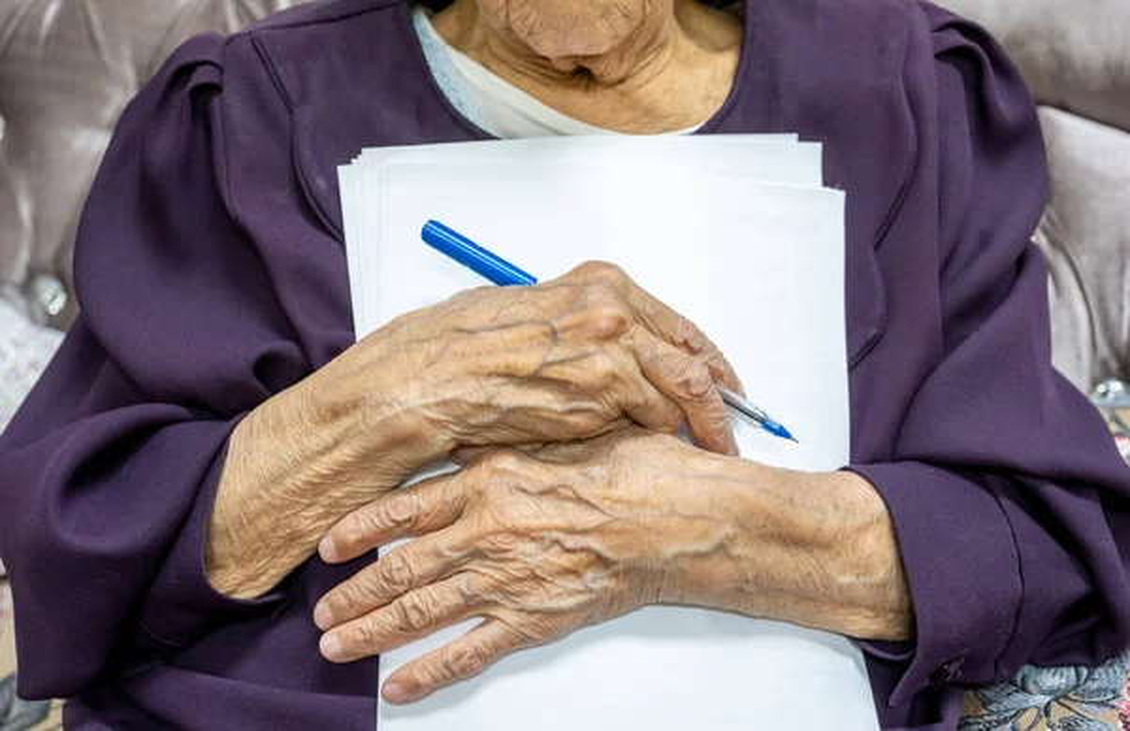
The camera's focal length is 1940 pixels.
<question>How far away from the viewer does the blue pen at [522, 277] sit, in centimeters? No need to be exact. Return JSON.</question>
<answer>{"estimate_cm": 71}</answer>
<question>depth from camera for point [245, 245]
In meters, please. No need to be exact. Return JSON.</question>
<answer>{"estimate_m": 0.76}</answer>
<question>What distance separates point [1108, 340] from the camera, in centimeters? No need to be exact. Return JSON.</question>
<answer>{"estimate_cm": 94}</answer>
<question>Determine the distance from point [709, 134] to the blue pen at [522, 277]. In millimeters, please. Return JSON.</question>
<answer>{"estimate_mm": 99}</answer>
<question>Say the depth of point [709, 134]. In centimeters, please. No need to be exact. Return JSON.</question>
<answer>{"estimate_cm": 75}</answer>
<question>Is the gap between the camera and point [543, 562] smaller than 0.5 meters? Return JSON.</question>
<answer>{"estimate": false}</answer>
